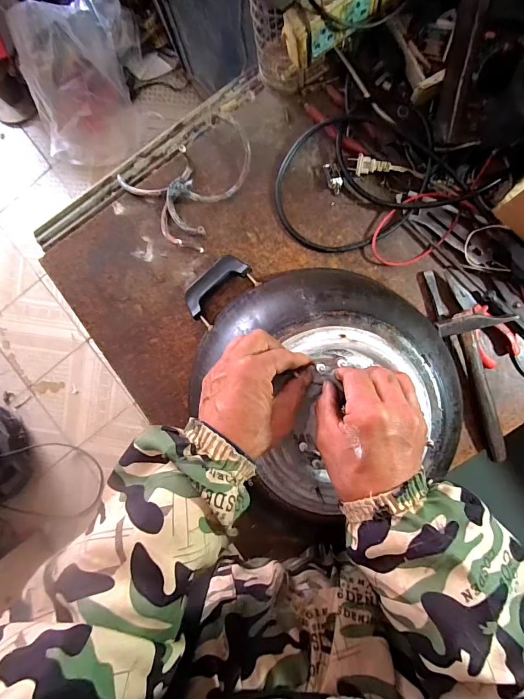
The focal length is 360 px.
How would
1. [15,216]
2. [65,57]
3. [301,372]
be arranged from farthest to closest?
1. [15,216]
2. [65,57]
3. [301,372]

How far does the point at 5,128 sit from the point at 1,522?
4.694 ft

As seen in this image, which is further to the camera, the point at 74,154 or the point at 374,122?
the point at 74,154

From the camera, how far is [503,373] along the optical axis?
1.637 ft

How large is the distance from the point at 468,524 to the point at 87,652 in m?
0.270

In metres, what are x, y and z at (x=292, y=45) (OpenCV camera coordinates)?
(0.034, -0.333, 0.392)

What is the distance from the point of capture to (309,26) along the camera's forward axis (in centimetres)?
36.9

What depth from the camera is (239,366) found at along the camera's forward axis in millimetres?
305

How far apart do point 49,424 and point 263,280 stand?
1167 mm

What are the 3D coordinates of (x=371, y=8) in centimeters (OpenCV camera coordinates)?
(11.9, -37.0, 38.9)

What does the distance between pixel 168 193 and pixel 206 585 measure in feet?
1.629

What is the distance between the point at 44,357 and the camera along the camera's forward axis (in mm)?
1284

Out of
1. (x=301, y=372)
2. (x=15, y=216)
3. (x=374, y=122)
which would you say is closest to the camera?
(x=301, y=372)

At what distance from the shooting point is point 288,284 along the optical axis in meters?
0.423

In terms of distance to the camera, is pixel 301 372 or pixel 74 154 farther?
pixel 74 154

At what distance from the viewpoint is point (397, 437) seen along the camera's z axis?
0.269 m

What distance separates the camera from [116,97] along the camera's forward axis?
1285 millimetres

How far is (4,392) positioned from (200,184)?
1192 millimetres

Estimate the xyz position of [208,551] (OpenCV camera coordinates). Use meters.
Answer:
(-0.042, 0.160, 0.282)

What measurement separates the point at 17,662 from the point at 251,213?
0.501m

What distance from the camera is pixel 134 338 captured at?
51.9 centimetres

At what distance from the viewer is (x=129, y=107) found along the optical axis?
1294mm

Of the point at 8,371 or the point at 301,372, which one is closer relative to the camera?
the point at 301,372
